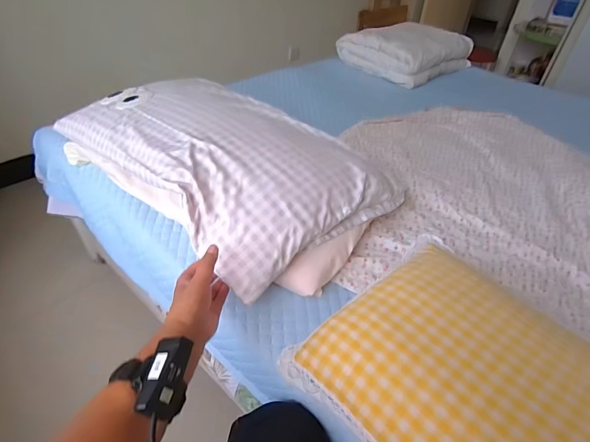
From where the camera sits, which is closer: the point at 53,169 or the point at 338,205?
the point at 338,205

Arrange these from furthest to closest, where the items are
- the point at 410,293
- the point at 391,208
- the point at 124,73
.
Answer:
1. the point at 124,73
2. the point at 391,208
3. the point at 410,293

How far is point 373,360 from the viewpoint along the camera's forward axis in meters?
0.434

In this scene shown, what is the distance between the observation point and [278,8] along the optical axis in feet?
8.223

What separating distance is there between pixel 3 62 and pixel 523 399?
2266mm

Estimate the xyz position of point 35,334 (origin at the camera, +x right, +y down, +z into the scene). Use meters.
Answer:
(-0.790, 0.347, 1.064)

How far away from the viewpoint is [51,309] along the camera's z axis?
1.101 meters

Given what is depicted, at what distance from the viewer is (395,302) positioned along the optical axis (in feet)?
1.646

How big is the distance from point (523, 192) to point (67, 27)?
2.230 metres

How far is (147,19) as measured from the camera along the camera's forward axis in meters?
2.147

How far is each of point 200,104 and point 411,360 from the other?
0.594m

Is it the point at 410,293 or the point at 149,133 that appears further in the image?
the point at 149,133

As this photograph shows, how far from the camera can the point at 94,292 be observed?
116.5 centimetres

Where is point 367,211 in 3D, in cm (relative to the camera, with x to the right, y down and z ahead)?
(13.7, -1.7, 64.4)

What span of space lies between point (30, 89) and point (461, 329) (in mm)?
2210

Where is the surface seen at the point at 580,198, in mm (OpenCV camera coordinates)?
(690, -56, 813)

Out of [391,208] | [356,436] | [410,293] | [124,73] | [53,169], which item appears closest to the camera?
[356,436]

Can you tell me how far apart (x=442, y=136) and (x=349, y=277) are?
718 millimetres

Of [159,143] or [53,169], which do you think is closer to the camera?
[159,143]

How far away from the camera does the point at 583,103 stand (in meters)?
1.448

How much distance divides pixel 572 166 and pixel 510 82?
0.978 meters

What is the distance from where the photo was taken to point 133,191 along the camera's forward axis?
717 millimetres

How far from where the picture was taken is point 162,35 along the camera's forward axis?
2.222 meters
